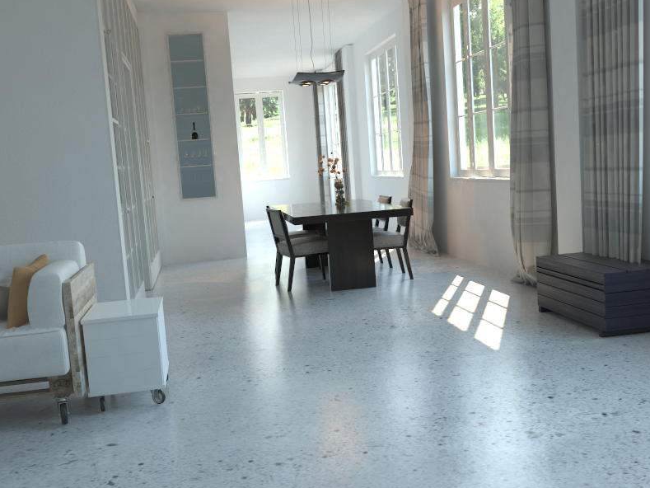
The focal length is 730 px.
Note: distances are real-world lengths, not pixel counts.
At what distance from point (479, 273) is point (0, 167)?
14.5 feet

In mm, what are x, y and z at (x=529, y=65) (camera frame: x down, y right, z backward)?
(-1441, 1651, -5891)

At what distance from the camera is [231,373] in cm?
429

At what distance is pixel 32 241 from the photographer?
5.04 m

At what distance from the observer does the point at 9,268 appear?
13.2ft

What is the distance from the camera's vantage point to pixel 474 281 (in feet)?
22.3

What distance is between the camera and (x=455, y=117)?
8.39 meters

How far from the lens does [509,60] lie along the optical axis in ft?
22.4

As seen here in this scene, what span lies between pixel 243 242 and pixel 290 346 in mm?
5157

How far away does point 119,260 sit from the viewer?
5151 mm

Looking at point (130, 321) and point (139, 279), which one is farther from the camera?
point (139, 279)

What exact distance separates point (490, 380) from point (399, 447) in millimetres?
983

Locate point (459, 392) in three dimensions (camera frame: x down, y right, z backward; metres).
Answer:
(0.75, 0.67, -3.66)

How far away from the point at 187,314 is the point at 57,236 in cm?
146

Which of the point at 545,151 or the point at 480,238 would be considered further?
the point at 480,238

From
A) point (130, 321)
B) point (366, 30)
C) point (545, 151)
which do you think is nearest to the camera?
point (130, 321)

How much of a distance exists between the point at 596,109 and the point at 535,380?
2224 mm

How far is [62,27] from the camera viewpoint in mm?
4937

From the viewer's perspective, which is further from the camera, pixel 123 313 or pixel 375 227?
pixel 375 227

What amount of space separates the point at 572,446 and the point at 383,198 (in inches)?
210

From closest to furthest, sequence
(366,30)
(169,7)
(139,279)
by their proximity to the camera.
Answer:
(139,279), (169,7), (366,30)

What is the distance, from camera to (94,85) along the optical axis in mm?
5009

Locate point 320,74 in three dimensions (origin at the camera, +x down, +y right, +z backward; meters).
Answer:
(-1.73, -0.05, -7.45)
